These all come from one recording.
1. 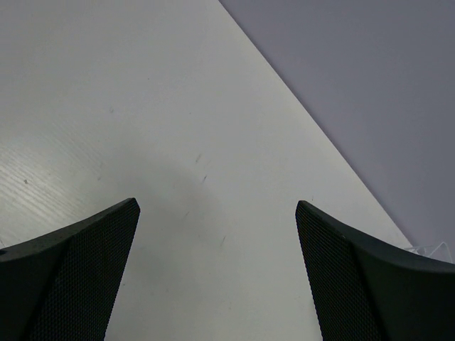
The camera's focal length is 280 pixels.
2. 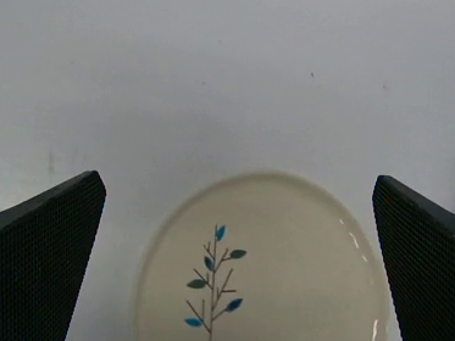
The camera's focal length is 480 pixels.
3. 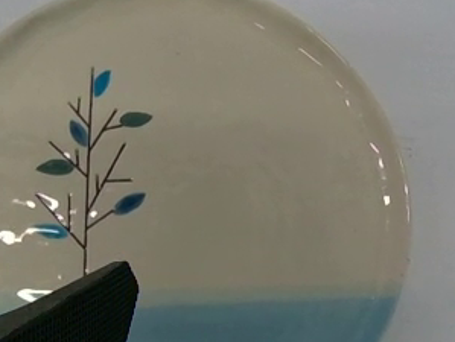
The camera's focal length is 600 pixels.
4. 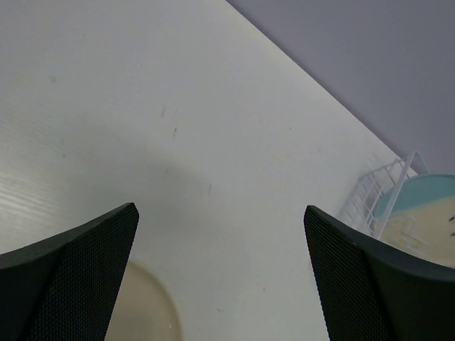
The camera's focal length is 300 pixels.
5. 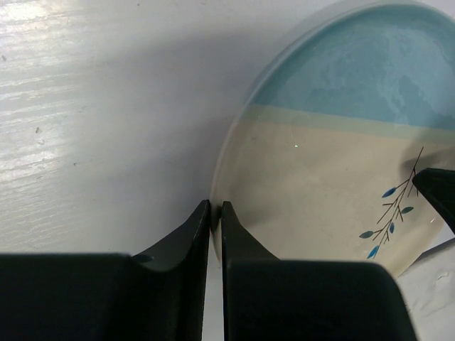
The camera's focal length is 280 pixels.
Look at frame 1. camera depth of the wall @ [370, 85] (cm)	45.8
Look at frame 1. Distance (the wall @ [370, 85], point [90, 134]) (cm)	42.9
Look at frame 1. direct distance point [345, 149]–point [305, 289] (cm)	30.2
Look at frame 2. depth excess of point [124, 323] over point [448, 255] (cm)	25.0
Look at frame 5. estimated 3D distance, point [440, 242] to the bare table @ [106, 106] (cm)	29.0
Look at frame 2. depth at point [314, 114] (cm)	42.7
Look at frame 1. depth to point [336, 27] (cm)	41.6
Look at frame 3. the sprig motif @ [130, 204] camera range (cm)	26.2
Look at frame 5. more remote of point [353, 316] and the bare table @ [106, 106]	bare table @ [106, 106]
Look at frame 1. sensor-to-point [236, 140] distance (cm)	42.3
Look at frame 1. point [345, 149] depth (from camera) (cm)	58.3
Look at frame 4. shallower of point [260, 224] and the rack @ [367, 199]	point [260, 224]
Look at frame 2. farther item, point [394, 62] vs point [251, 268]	point [394, 62]
